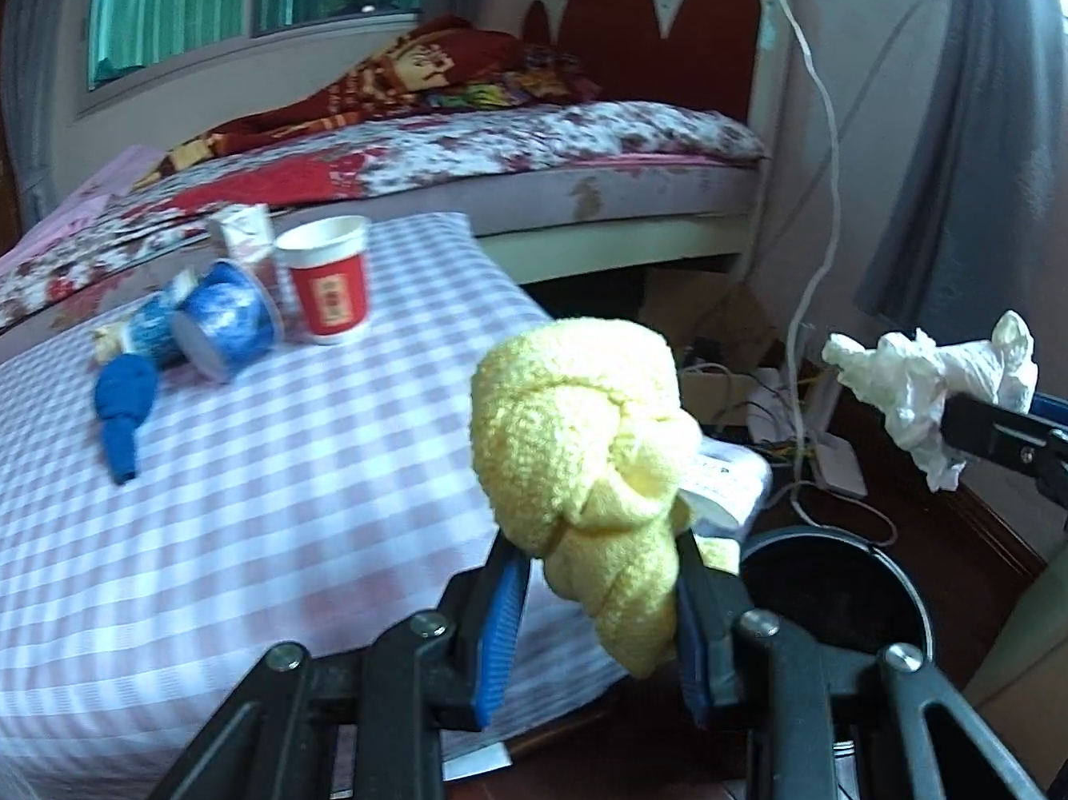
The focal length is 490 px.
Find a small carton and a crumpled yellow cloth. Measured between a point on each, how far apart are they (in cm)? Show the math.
Small carton: pixel (244, 239), depth ≈ 27.7 cm
Crumpled yellow cloth: pixel (584, 455), depth ≈ 9.1 cm
Offset across the image ≈ 28.6 cm
Depth offset = 27.7 - 9.1 = 18.6 cm
Straight-line distance = sqrt(offset across the image^2 + depth offset^2) = sqrt(28.6^2 + 18.6^2) = 34.1 cm
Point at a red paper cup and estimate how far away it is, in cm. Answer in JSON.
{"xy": [328, 287], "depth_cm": 29.7}
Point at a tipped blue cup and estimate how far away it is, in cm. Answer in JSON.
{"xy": [224, 327], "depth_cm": 25.5}
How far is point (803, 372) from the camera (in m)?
1.029
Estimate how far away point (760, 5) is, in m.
0.734
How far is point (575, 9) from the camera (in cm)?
127.8
